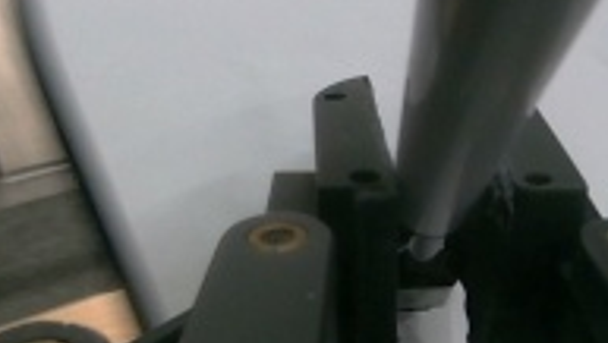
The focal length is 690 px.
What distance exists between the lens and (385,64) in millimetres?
138

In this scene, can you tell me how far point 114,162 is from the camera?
4.47 inches

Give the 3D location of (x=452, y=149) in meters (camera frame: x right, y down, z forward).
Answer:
(0.016, -0.002, 0.073)

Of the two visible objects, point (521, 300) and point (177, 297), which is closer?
point (521, 300)

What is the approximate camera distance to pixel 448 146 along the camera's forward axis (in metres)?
0.073

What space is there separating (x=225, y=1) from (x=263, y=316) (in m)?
0.079

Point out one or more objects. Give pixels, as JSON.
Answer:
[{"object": "grey marker", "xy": [493, 17]}]

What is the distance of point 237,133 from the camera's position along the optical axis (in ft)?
0.401

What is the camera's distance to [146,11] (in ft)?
0.408

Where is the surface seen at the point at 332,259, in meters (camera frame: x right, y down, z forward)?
(0.003, 0.010, 0.076)

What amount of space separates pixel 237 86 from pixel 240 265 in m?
0.057

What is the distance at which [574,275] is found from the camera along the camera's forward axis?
0.258 ft

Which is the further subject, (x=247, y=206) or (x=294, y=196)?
(x=247, y=206)

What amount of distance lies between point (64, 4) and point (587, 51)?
0.376 ft

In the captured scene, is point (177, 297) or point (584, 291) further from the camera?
point (177, 297)

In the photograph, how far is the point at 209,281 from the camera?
0.072m

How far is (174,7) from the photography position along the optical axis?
126mm

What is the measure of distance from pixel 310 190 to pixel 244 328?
3.5cm
